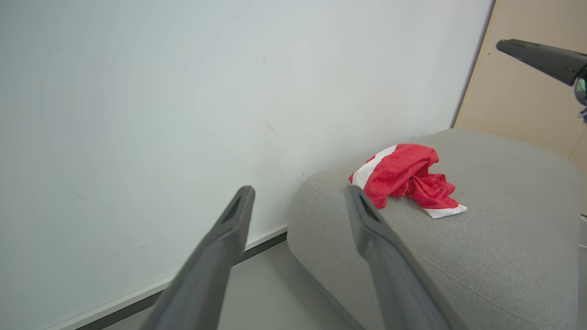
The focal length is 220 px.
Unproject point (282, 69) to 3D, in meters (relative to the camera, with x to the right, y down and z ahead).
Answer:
(-0.031, -0.269, 0.570)

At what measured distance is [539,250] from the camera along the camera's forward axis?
1.182 ft

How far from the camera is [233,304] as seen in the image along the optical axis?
0.62 metres

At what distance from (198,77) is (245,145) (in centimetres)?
19.6

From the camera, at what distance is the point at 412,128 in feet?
3.54

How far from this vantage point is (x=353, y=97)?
775 millimetres

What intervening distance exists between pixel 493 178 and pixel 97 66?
33.83 inches

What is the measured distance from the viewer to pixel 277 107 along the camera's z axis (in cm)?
60.5

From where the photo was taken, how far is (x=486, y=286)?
32.6 cm

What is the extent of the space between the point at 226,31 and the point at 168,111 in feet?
0.67

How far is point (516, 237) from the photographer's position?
15.00 inches

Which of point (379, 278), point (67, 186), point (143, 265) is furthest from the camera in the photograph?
point (143, 265)

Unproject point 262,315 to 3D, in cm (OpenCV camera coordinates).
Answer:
(-8.6, 37.8, 59.1)

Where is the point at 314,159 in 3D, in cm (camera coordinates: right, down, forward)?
(7.0, -5.3, 78.6)

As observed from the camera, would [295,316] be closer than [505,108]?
Yes

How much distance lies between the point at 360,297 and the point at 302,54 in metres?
0.60

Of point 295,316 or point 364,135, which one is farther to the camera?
point 364,135

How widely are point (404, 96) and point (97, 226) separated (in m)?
1.12

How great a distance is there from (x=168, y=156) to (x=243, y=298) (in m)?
0.44

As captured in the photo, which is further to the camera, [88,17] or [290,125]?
[290,125]

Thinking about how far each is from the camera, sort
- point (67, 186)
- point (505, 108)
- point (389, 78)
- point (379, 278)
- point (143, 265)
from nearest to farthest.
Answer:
1. point (379, 278)
2. point (67, 186)
3. point (143, 265)
4. point (389, 78)
5. point (505, 108)

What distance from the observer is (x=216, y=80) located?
1.582ft

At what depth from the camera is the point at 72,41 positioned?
323 mm
